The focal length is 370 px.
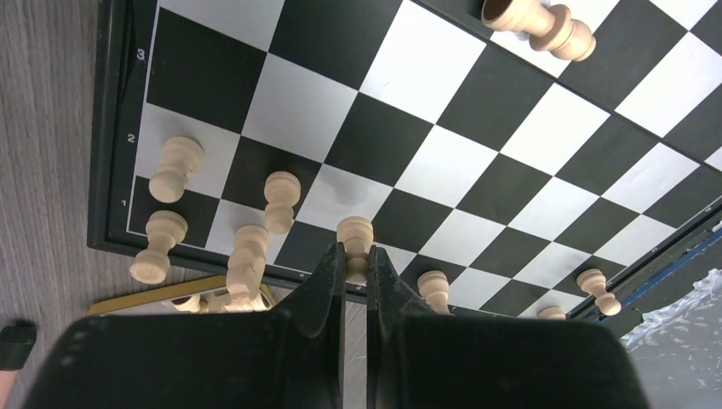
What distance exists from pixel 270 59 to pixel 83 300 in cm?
20.8

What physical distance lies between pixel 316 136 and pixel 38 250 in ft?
0.574

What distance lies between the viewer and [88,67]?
0.475ft

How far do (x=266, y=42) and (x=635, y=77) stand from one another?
14.8 cm

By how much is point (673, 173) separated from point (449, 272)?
126 mm

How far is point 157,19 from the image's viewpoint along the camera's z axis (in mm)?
118

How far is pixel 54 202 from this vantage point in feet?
0.599

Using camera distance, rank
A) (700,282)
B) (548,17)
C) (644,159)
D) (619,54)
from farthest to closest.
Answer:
(700,282), (644,159), (619,54), (548,17)

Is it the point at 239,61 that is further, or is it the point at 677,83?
the point at 677,83

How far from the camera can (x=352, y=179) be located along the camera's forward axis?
0.550 ft

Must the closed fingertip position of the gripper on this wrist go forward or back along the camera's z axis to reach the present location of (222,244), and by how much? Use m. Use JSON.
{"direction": "forward", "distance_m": 0.036}

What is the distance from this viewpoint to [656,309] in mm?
311

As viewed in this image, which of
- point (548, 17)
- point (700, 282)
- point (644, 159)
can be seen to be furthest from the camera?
point (700, 282)

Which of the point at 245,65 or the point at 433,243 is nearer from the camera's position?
the point at 245,65

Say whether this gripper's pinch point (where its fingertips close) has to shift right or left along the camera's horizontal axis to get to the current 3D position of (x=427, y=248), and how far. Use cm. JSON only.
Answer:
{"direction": "right", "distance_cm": 4.0}

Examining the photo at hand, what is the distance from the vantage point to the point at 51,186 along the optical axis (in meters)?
0.177

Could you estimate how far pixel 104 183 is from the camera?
15.3 centimetres

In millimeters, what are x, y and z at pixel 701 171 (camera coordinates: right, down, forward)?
(177, -17, 190)

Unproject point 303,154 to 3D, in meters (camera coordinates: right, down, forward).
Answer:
(-0.024, -0.021, 0.157)

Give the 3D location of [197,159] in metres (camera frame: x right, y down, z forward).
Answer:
(-0.065, -0.018, 0.147)

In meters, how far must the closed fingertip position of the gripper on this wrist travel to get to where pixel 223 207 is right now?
0.066

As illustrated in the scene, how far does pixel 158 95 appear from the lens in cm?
13.4

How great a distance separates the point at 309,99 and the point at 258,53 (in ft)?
0.079

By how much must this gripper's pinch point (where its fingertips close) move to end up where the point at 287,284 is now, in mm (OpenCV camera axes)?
(-38, 26, 59)

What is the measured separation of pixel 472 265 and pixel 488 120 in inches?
3.77

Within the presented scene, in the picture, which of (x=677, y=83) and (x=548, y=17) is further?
(x=677, y=83)

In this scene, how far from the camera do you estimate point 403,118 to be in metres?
0.151
